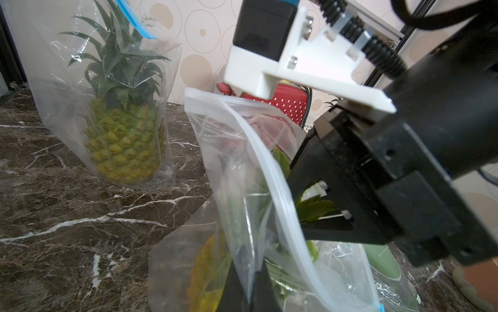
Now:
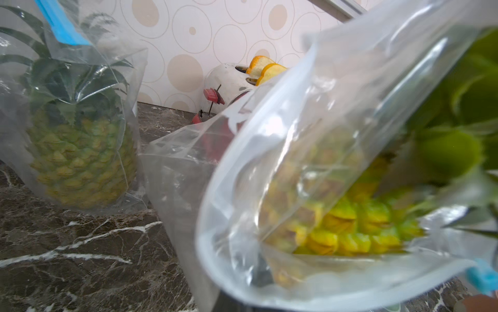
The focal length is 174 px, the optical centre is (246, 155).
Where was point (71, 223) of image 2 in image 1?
[115, 196]
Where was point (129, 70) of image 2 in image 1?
[167, 63]
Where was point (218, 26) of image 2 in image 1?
[225, 27]
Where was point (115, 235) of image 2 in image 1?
[151, 206]
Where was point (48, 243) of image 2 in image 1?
[101, 210]
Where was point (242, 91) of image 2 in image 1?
hidden
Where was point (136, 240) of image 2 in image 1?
[169, 210]
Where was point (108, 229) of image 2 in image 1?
[145, 201]
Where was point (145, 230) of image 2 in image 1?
[175, 202]
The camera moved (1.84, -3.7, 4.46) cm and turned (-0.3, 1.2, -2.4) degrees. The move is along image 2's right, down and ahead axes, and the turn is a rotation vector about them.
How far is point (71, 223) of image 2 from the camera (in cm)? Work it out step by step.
Same point in image 1: (115, 196)
Lens distortion: small
Corrected for the turn = (115, 196) rotated by (0.3, -1.2, 2.4) degrees = (108, 190)
Disparity in x = 108 - 71 = 37 px
Pixels from centre = 108 - 246 = -138 px
Depth = (focal length × move right - pixels from centre × move ahead) / disparity = (174 × 1.84 - (-138) × 4.46) / 37 = (320.16 - (-615.48)) / 37 = 935.64 / 37 = 25.3 cm
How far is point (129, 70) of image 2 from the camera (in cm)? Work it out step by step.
Same point in image 1: (167, 63)
Lens distortion: small, but non-square pixels can throw off triangulation
Depth by eye ≈ 17.5 cm
